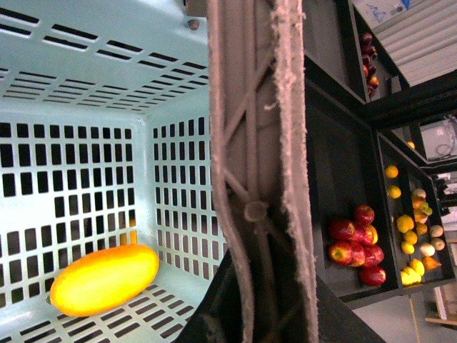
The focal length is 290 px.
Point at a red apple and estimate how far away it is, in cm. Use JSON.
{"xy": [341, 254], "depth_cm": 86.0}
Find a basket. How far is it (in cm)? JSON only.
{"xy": [105, 108], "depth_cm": 31.2}
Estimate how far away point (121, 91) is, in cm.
25.6
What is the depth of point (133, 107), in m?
0.311
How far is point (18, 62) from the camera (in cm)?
18.1
